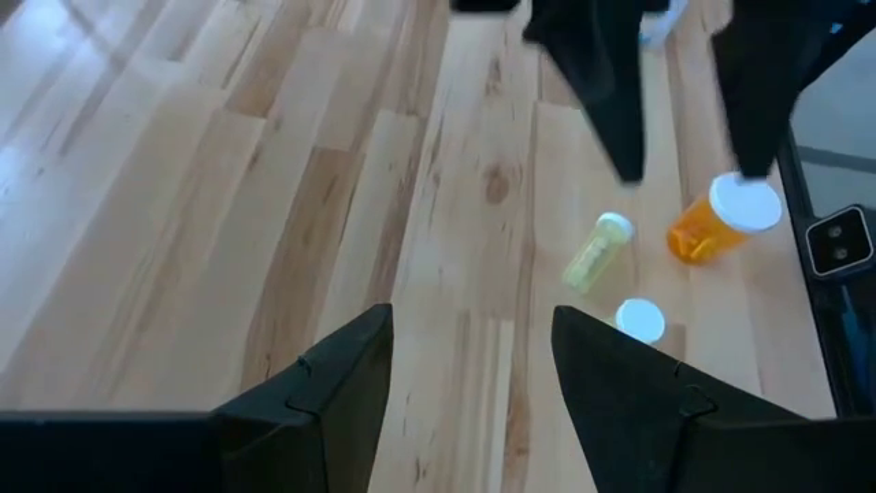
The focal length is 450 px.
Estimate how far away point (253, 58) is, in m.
0.39
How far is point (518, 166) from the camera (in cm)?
36.5
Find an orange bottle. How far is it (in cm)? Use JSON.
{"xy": [734, 212], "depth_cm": 28.5}
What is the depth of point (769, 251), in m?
0.35
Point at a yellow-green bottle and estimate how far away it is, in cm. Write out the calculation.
Position in the image: (612, 232)
Edges: (575, 288), (622, 216)
Size in the image = √((622 - 575)² + (288 - 216)²) = 86 px
Actual size ≈ 6.3 cm
Depth = focal length · actual size / size in the image = 450 · 6.3 / 86 = 33.0 cm
